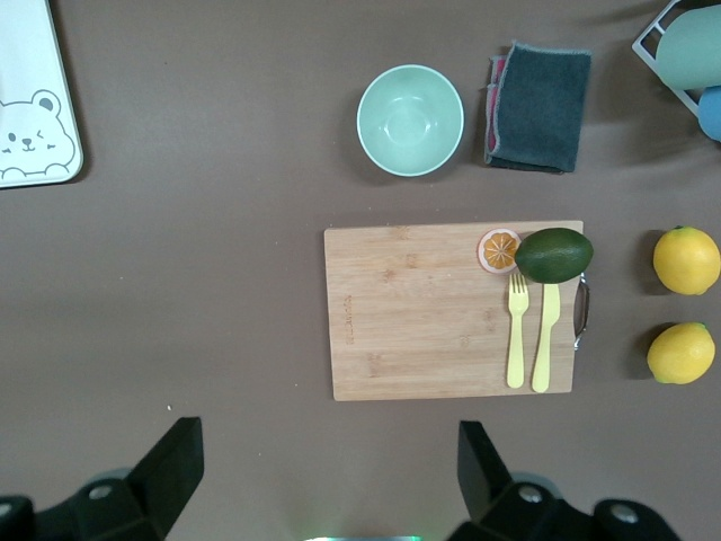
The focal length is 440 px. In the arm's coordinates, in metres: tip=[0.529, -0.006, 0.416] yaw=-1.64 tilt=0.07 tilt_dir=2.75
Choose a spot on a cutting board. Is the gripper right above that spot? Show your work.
Cutting board: at (419, 318)
Spot straight below the gripper: (358, 261)
Offset right in the picture ≈ 0.078 m
Offset up in the picture ≈ -0.077 m
Picture right, in the arm's axes = (cos(yaw), sin(yaw)) = (cos(-1.64), sin(-1.64)) = (-0.069, -0.998)
Picture up, in the arm's axes = (-sin(yaw), cos(yaw)) = (0.998, -0.069)
Move = offset right × picture right + offset up × picture up = 0.078 × (-0.069, -0.998) + (-0.077) × (0.998, -0.069) = (-0.082, -0.073) m
Target = tip + move = (0.529, -0.006) + (-0.082, -0.073) = (0.447, -0.079) m
Length of the move = √((-0.082)² + (-0.073)²) = 0.110 m
Lined up (within 0.02 m)? 0.110 ≥ 0.02, so no
